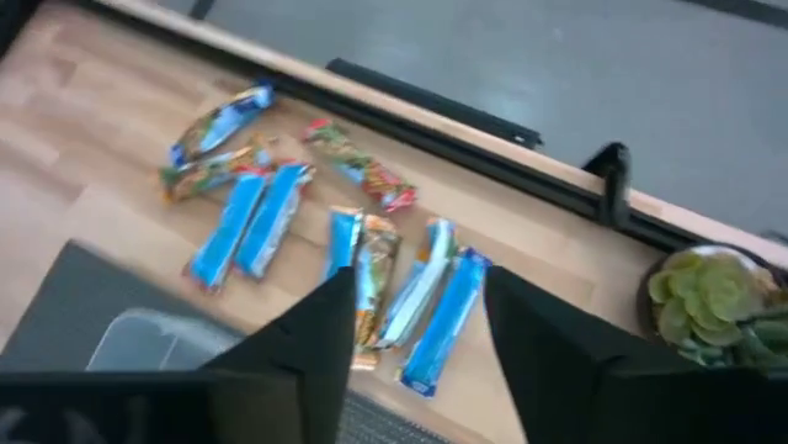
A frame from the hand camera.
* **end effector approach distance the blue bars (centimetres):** 20.3
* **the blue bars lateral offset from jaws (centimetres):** 2.9 to the right
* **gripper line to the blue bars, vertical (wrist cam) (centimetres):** 14.3 down
